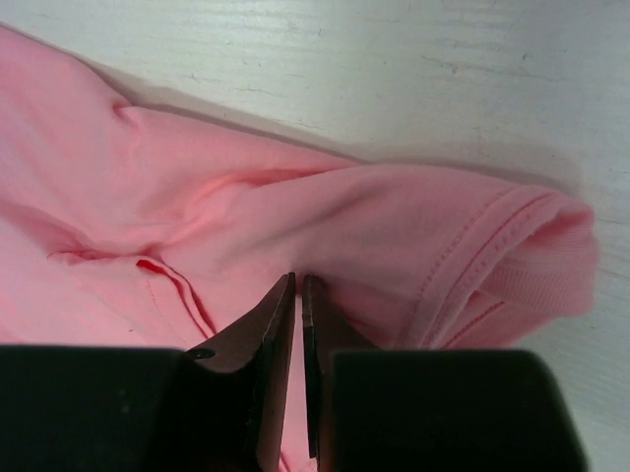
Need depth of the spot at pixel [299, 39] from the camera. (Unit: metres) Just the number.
0.117
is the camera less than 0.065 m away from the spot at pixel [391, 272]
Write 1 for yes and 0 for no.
0
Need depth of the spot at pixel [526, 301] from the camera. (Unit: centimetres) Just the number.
11.0
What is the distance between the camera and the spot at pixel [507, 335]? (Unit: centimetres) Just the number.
12.1
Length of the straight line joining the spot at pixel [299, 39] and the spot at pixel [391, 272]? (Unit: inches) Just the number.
3.1
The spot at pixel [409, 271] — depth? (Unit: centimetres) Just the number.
12.1
